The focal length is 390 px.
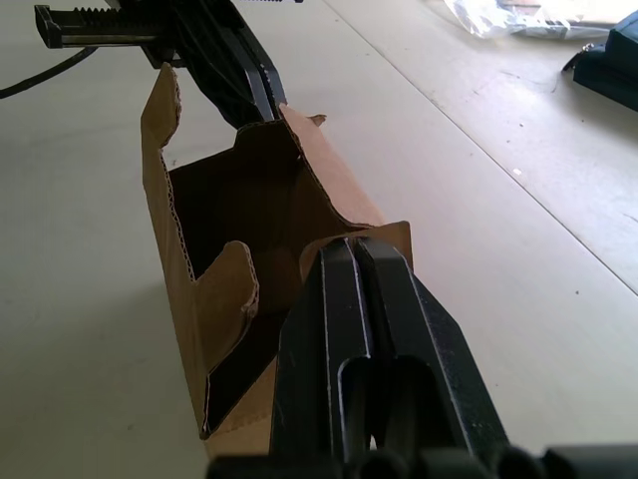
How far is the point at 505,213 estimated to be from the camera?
247 mm

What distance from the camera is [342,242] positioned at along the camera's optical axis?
96mm

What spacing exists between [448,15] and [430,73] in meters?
0.17

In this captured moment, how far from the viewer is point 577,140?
31.5 cm

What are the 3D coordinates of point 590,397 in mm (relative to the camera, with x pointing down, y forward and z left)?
(67, 168, -116)

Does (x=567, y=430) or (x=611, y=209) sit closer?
(x=567, y=430)

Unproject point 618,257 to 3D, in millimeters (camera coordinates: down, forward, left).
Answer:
(10, 230, -176)

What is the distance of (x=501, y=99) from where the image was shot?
350 millimetres

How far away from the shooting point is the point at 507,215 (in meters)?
0.25

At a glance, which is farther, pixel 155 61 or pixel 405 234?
pixel 155 61

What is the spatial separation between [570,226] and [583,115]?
163 mm

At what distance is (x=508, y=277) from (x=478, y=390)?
0.555 feet

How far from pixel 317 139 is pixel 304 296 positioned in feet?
0.26

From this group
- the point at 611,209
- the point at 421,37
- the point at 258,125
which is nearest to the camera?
the point at 258,125

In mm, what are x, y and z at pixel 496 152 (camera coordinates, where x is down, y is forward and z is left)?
(-68, 294, -132)

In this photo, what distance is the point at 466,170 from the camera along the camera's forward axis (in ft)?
0.91

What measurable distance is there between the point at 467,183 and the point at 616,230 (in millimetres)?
96

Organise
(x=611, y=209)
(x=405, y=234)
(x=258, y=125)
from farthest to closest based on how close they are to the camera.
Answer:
(x=611, y=209) > (x=258, y=125) > (x=405, y=234)

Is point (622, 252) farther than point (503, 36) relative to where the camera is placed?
No

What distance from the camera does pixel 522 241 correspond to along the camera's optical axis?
0.757ft

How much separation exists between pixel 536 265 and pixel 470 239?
38 millimetres

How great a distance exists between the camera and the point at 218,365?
94 millimetres

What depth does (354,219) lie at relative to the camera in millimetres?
105
